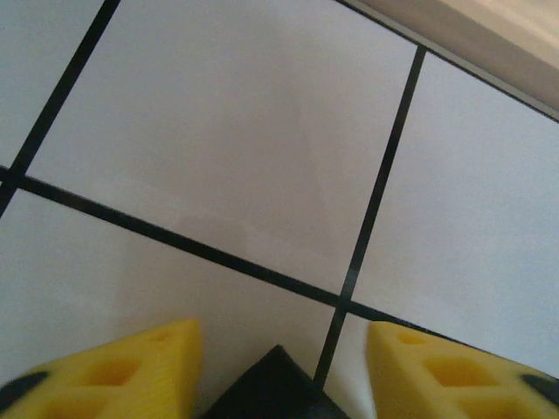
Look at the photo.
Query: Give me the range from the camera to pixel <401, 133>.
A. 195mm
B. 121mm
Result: B
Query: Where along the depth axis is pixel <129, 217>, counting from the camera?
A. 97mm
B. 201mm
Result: A
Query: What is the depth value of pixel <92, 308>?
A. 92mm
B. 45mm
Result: A
